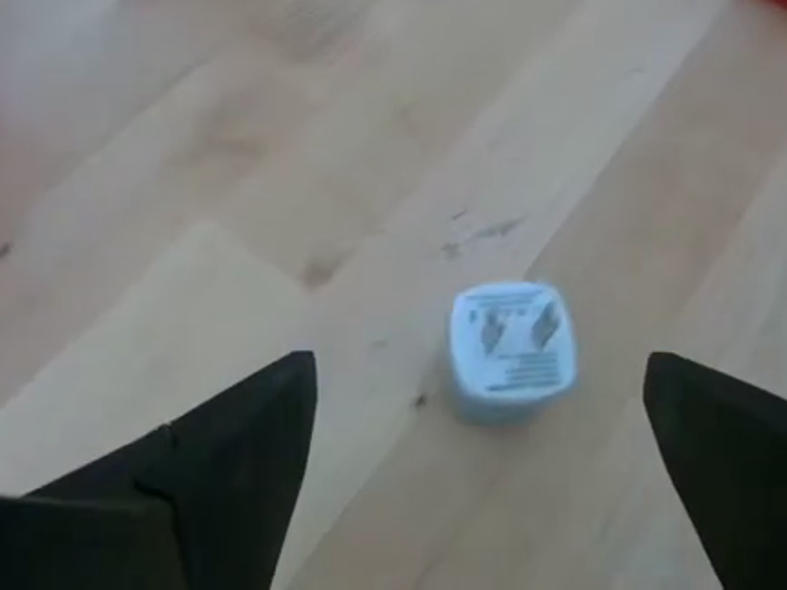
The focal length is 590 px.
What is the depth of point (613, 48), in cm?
22.8
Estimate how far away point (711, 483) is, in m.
0.086
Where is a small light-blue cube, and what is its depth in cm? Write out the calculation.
Position in the image: (510, 353)
Endpoints: (448, 351), (575, 351)
Size in the image = 575 - 448 = 127 px
Real size: about 3.0 cm
Distance from the camera = focal length * real size / size in the image = 590 * 3.0 / 127 = 13.9 cm
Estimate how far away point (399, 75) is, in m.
0.217
